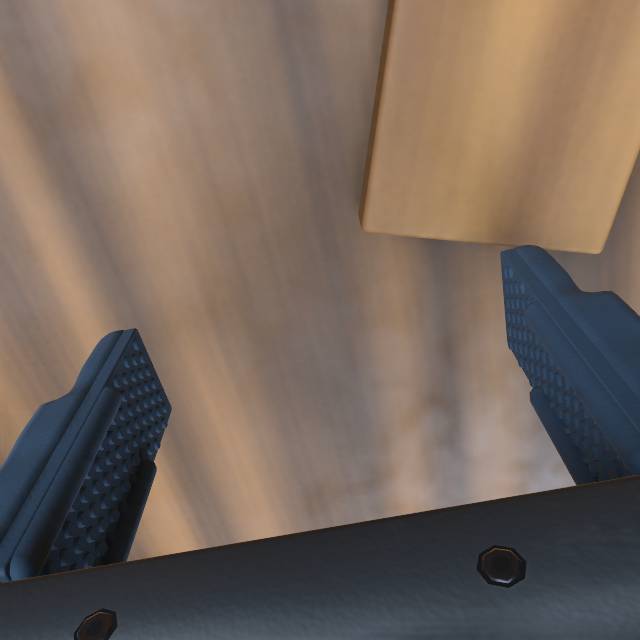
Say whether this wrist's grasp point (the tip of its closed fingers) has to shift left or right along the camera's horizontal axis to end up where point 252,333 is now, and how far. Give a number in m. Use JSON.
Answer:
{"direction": "left", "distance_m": 0.023}

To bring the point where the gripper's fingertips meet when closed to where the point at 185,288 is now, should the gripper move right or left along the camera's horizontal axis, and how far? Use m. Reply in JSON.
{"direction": "left", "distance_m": 0.044}

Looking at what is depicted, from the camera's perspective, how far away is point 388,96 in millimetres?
141

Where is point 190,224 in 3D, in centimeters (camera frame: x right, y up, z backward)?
(-3.9, 2.8, -17.1)

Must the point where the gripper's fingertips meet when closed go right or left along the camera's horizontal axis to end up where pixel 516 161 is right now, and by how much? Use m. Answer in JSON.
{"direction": "right", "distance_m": 0.050}

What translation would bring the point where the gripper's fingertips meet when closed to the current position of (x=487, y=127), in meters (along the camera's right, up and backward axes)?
(0.041, 0.053, 0.008)

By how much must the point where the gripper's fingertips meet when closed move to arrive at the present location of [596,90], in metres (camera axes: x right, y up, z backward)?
(0.067, 0.061, 0.012)

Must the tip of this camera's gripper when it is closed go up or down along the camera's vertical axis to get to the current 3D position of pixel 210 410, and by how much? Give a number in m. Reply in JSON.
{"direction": "down", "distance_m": 0.028}

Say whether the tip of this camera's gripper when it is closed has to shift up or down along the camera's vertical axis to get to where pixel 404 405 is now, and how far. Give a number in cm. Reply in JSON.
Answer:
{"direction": "down", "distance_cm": 2.7}

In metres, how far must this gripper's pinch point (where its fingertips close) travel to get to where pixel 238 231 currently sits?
0.04

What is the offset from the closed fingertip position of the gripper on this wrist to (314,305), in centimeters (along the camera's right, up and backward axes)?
(-0.3, 0.9, -3.1)

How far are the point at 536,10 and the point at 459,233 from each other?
5.6 centimetres

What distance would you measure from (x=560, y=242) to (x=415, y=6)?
0.242 feet

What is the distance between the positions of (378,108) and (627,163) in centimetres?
6.7

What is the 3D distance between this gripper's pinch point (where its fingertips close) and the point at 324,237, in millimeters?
35

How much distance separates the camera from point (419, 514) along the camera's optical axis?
6.5 centimetres

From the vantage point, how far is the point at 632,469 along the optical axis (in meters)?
0.08

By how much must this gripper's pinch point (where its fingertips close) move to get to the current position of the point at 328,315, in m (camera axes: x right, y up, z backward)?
(0.002, 0.006, -0.033)

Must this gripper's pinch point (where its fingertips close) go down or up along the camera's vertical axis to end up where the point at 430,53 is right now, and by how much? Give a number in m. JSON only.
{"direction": "up", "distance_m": 0.068}

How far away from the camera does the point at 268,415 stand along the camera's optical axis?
20.6 cm
